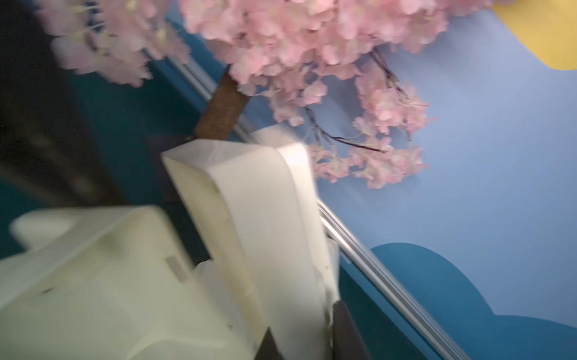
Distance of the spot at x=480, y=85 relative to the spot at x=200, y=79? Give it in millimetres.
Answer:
They're about 553 millimetres apart.
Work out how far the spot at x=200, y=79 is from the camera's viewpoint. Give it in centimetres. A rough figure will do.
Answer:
Roughly 59 centimetres.
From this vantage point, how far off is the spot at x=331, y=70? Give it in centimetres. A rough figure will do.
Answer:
The depth is 31 centimetres.
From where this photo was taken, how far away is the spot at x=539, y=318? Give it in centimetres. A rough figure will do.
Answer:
42 centimetres or so.
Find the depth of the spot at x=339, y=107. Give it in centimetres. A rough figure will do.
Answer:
Approximately 42 centimetres.
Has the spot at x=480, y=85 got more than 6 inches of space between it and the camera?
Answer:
yes
